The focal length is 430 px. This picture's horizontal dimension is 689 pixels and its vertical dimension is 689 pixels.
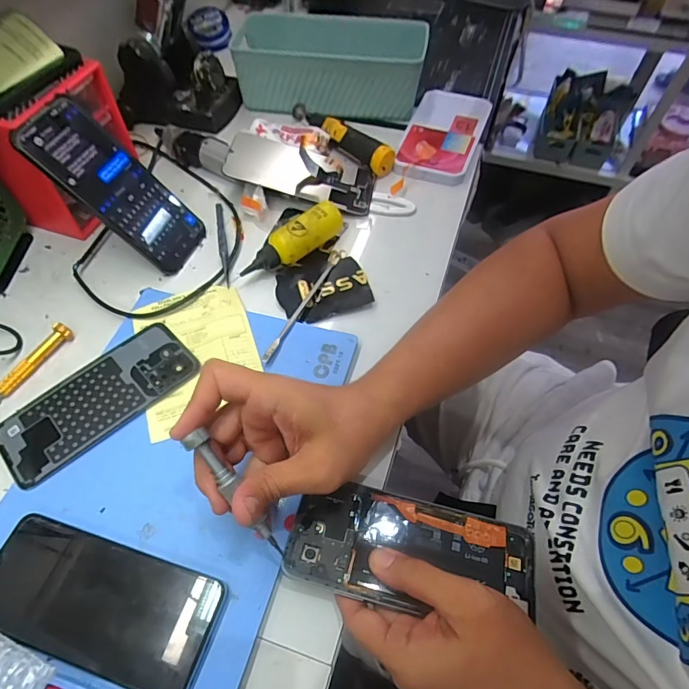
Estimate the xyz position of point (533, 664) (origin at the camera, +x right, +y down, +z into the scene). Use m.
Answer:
(0.103, 0.174, 0.214)

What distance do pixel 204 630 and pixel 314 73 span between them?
2.053 ft

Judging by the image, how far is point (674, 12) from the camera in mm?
1288

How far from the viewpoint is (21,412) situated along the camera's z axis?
1.176ft

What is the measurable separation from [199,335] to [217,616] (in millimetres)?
240

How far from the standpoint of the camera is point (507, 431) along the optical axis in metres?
0.534

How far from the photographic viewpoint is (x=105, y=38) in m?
0.595

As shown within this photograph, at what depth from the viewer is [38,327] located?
16.64 inches

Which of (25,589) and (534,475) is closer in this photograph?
(25,589)

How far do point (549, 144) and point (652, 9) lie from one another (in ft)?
1.311

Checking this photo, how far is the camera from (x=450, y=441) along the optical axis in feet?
2.005

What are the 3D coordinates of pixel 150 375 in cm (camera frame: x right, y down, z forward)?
(-17.1, 3.0, 37.7)

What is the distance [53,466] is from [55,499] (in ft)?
0.093

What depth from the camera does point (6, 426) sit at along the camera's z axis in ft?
1.150

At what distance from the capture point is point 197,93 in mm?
627

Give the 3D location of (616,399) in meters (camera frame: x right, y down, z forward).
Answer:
(0.236, 0.052, 0.382)

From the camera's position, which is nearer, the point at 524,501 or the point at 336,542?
the point at 336,542

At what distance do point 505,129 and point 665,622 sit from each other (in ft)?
4.782

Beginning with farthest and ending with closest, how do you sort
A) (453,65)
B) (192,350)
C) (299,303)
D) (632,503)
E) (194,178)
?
(453,65) → (194,178) → (299,303) → (192,350) → (632,503)

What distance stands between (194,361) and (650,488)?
1.224ft

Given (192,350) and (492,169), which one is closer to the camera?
(192,350)

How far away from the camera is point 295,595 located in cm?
28.0

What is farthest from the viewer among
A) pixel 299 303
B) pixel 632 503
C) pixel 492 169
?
pixel 492 169
